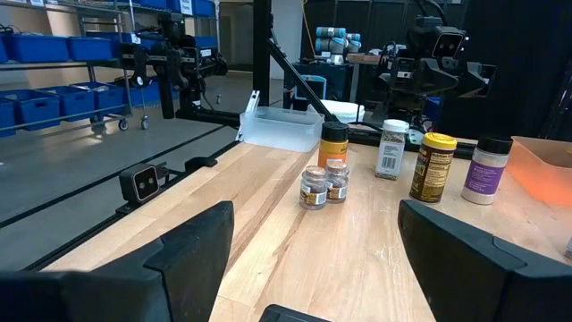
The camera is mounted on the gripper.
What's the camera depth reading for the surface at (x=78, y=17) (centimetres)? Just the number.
309.3
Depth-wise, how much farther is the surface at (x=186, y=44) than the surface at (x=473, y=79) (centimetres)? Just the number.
35.5
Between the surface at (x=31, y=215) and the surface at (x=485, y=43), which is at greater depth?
surface at (x=31, y=215)
